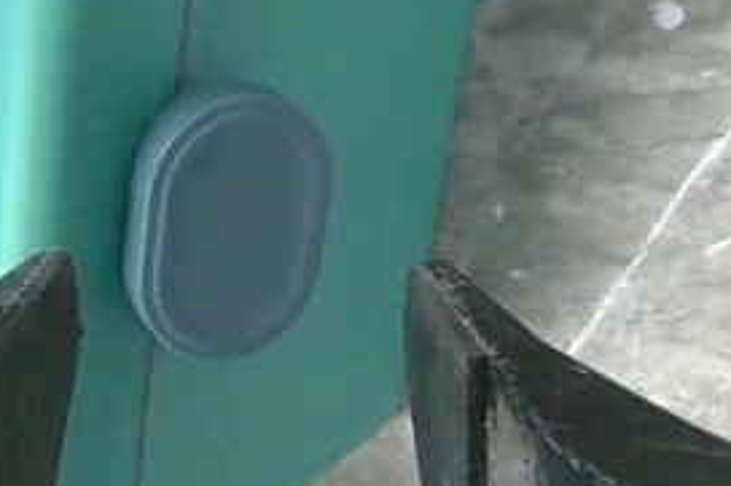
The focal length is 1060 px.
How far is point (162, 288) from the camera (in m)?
0.179
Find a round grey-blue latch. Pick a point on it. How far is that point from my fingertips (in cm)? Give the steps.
Where the fingertips would meet: pixel (258, 270), depth ≈ 14.9 cm
Round grey-blue latch: pixel (235, 165), depth ≈ 18.2 cm
Forward = object depth - fingertip depth = 18.2 - 14.9 = 3.3 cm
Right of the fingertips ≈ -0.5 cm
Down from the fingertips ≈ -1.4 cm
Total distance = √(forward² + right² + down²) = √(3.3² + (-0.5)² + (-1.4)²) = 3.6 cm
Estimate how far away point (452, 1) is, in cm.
27.0
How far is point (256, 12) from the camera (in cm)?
19.8
